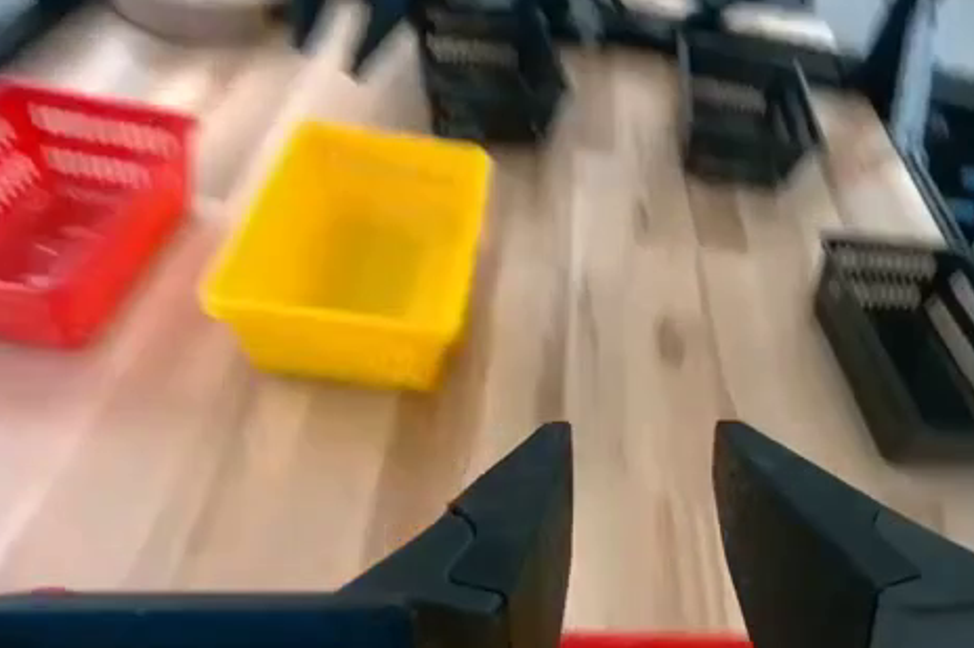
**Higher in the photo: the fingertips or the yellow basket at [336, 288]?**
the yellow basket at [336, 288]

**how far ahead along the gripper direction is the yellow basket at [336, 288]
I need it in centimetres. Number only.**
28.5

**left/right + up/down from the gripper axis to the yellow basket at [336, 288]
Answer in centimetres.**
left 15.9, down 5.2

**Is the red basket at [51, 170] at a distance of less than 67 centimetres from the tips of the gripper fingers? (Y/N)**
Y

